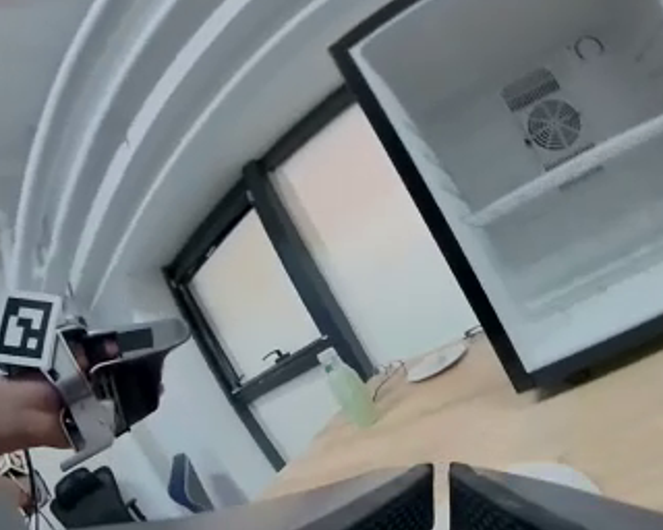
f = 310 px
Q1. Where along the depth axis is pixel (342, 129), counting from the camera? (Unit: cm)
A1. approximately 127.2 cm

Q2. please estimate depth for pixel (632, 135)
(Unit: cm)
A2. approximately 21.4 cm

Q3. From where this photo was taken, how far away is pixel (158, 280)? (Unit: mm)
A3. approximately 1867 mm

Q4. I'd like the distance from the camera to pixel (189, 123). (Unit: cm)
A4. approximately 130.0 cm

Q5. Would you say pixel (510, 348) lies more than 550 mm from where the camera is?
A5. no

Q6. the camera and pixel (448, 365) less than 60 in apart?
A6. yes

